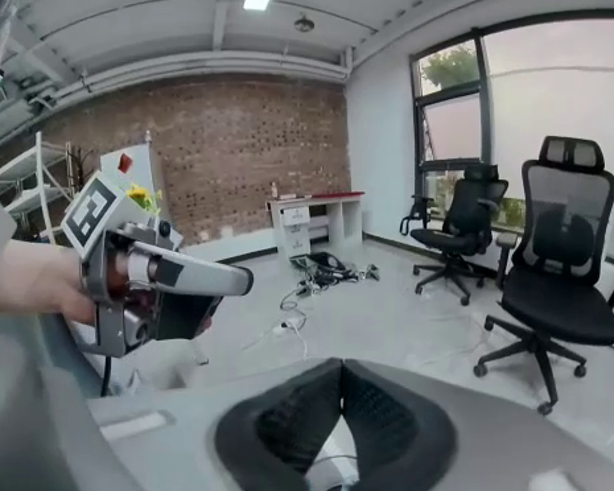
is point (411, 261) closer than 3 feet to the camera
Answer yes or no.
No.
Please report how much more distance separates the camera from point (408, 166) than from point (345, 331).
4 feet.
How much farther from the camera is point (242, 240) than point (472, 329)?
6 feet.
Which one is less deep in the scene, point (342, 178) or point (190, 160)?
Point (190, 160).
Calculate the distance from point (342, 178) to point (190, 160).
7 feet.
